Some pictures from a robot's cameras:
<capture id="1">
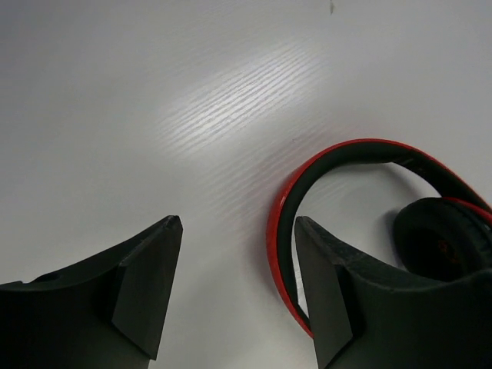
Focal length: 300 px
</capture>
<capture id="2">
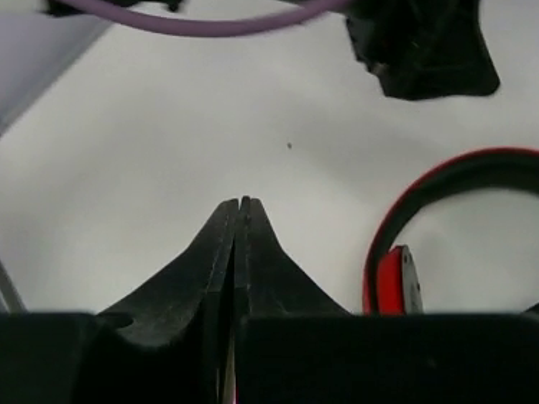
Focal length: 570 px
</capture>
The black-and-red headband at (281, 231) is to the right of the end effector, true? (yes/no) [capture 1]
Yes

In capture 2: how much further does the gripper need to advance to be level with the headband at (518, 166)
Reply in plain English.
164 millimeters from the fingertips.

